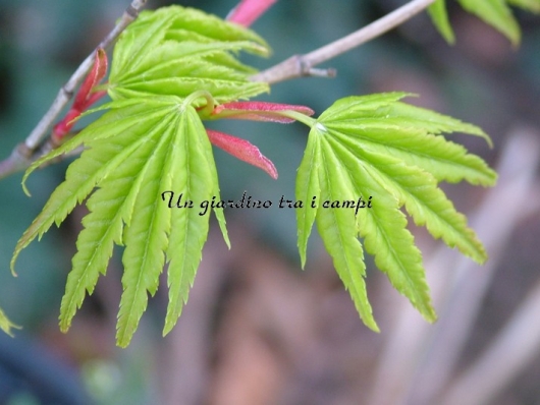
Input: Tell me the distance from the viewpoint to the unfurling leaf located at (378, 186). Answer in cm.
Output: 14.1 centimetres
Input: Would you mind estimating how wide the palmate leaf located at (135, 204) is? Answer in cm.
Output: 3.6 centimetres
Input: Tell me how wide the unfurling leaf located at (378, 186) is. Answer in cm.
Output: 3.0 centimetres
